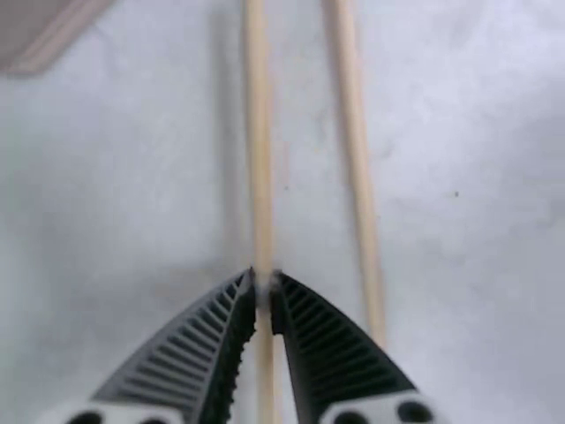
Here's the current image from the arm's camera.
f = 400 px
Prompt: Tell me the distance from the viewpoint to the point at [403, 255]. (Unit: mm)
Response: Roughly 146 millimeters from the viewpoint.

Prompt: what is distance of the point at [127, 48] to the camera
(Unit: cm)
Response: Roughly 13.2 centimeters.

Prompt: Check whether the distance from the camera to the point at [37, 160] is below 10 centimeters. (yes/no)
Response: no

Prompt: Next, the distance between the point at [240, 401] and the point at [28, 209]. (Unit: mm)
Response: Close to 108 millimeters.

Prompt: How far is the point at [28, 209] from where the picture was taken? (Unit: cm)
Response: Roughly 15.1 centimeters from the viewpoint.

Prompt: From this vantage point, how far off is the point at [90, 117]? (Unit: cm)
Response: Depth: 13.9 centimeters.

